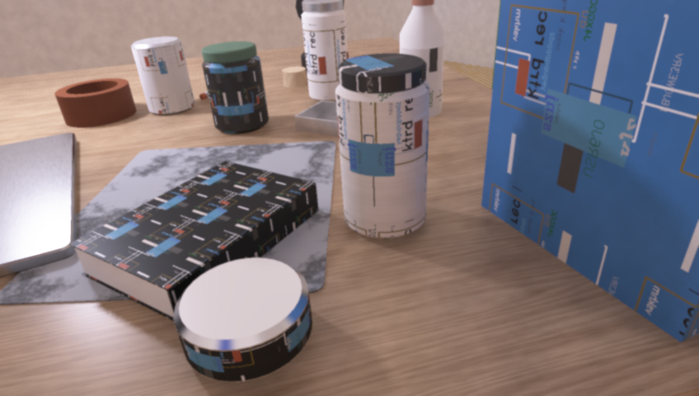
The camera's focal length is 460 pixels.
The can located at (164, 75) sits 71.1 centimeters from the camera.
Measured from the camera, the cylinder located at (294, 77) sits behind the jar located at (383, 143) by 48.4 centimeters.
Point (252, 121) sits 64.4 centimeters from the camera.
